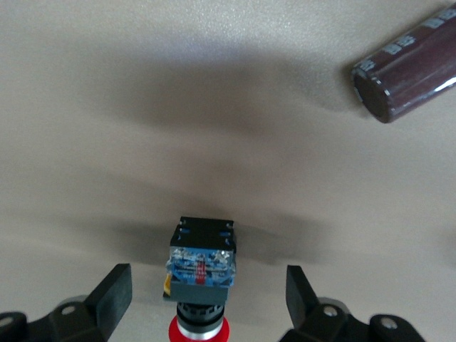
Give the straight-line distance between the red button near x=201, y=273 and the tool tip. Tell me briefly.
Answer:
The gap from the gripper tips to the red button near x=201, y=273 is around 2 cm.
